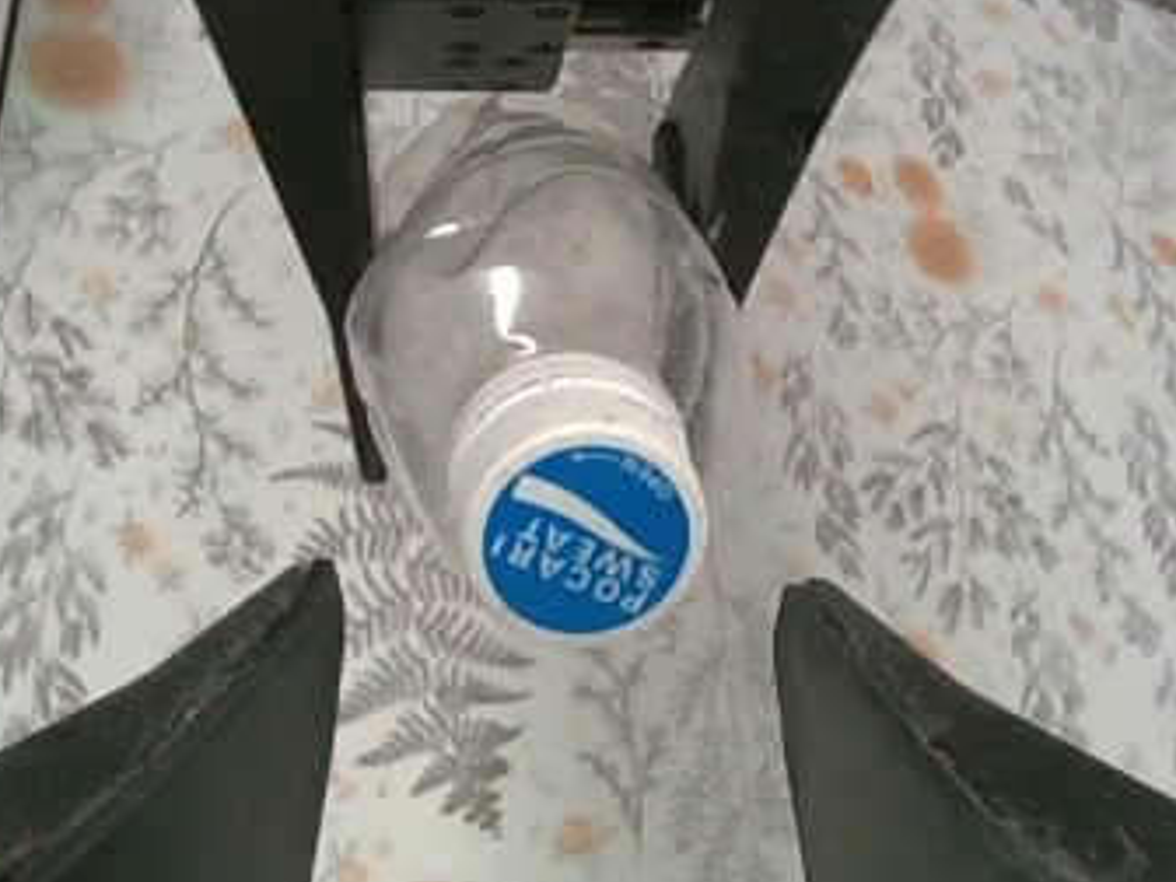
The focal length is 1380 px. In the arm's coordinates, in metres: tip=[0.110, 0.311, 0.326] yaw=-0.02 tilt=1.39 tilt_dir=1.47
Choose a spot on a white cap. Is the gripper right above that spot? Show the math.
White cap: at (575, 484)
Going straight down, the gripper lands at: (515, 639)
Error right in the picture ≈ 0.002 m
Error up in the picture ≈ 0.015 m
Picture right, in the arm's axes = (cos(yaw), sin(yaw)) = (cos(-0.02), sin(-0.02)) = (1.000, -0.020)
Picture up, in the arm's axes = (-sin(yaw), cos(yaw)) = (0.020, 1.000)
Move = error right × picture right + error up × picture up = 0.002 × (1.000, -0.020) + 0.015 × (0.020, 1.000) = (0.002, 0.015) m
New position = tip + move = (0.110, 0.311) + (0.002, 0.015) = (0.112, 0.326) m
Distance to move = √(0.002² + 0.015²) = 0.015 m
Lined up (within 0.02 m)? 0.015 < 0.02, so yes
